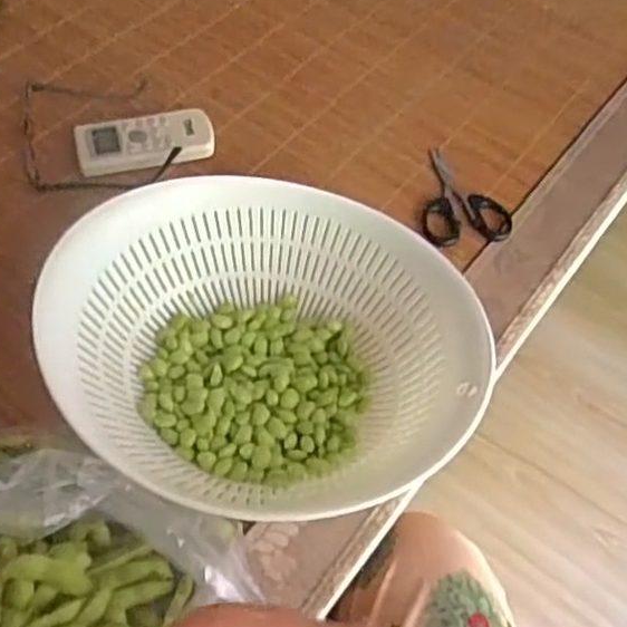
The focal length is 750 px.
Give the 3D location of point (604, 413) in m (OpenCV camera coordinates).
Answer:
(0.418, 0.143, 1.106)

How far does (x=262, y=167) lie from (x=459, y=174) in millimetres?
184

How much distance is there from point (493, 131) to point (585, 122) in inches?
3.79

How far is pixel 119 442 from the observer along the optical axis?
1.503 feet

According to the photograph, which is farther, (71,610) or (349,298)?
(349,298)

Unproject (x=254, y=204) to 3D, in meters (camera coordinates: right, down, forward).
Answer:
(-0.044, -0.083, 0.567)

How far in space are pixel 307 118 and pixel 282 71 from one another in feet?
0.256

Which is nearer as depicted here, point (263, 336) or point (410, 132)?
point (263, 336)

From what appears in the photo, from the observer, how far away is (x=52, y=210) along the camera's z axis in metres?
0.647

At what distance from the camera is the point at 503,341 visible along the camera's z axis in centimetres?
59.6

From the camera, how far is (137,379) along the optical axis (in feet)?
1.741

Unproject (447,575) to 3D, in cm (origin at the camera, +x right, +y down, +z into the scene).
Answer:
(9.4, 18.2, 53.9)

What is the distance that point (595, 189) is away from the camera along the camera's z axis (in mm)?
700

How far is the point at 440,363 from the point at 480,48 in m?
0.455

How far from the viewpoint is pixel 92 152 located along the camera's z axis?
0.674 metres

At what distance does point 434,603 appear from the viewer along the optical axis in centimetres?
52.5

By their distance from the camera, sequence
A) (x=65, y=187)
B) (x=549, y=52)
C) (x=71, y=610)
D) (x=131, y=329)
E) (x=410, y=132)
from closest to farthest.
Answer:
(x=71, y=610) → (x=131, y=329) → (x=65, y=187) → (x=410, y=132) → (x=549, y=52)

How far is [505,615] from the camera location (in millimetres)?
545

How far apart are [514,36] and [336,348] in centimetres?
47.6

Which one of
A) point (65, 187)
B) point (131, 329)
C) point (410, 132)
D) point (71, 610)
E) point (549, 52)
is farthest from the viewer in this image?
point (549, 52)

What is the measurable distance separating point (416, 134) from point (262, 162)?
155 millimetres

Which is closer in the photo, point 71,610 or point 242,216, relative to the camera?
point 71,610

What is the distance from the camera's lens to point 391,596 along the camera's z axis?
1.758 feet
